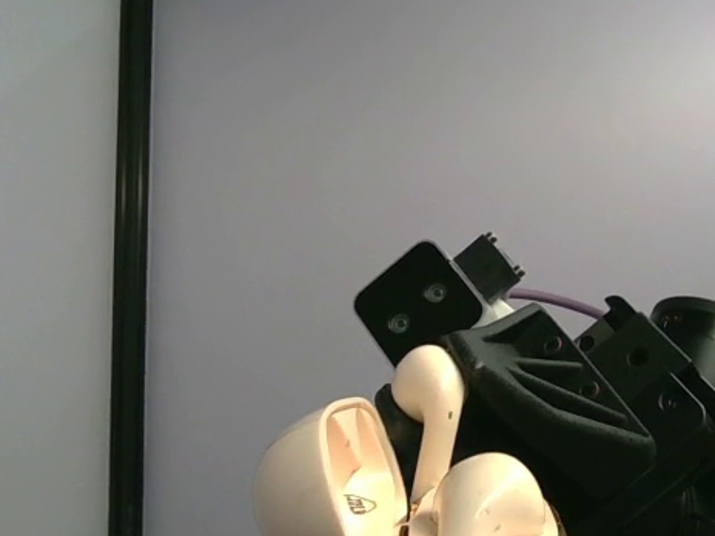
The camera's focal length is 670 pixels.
In this photo, of point (553, 164) and point (144, 182), the more distant one is point (144, 182).
Point (251, 123) sits thirty-five inches from the camera.
From the viewpoint of this photo, point (83, 398) is thirty-five inches away.
